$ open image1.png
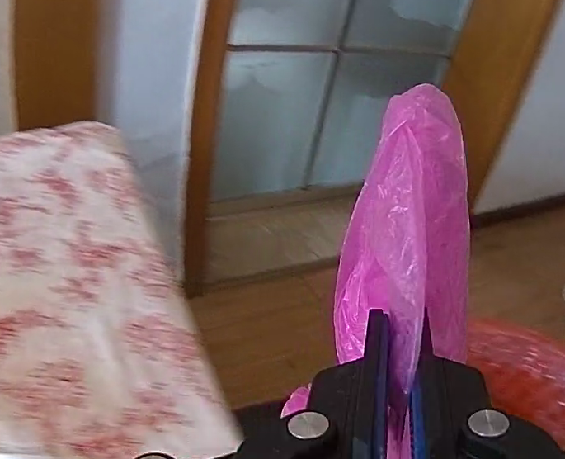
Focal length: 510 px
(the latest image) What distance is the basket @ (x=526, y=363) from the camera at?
Looks like 0.38 metres.
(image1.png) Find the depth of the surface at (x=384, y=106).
About 1.65 metres from the camera.
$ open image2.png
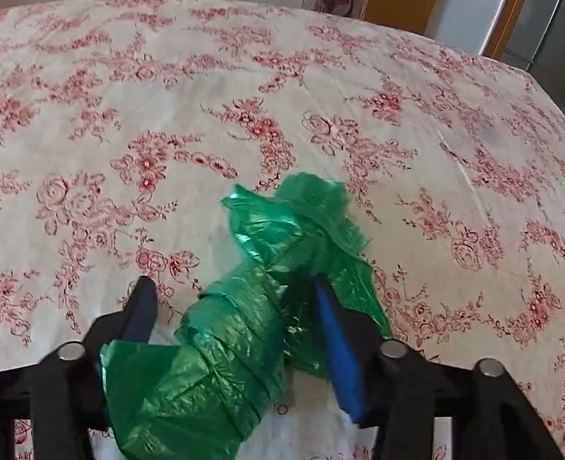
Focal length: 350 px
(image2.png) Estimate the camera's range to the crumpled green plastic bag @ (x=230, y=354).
0.08 metres from the camera.
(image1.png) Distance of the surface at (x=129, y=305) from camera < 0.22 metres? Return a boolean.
False
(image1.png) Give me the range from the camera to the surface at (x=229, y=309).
Somewhere near 1.36 metres.
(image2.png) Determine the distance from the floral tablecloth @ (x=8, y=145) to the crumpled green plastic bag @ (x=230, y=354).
Around 0.17 metres, point to point.
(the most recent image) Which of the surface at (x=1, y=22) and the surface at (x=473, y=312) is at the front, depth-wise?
Closer: the surface at (x=473, y=312)
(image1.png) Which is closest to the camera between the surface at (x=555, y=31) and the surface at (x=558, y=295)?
The surface at (x=555, y=31) is in front.
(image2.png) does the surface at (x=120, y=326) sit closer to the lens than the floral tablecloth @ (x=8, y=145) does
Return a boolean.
True
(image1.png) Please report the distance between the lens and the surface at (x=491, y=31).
1.42 metres or so.
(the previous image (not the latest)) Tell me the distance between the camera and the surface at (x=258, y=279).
Its depth is about 1.47 metres.
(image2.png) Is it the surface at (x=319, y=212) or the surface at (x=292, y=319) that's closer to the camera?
Pretty sure it's the surface at (x=292, y=319).
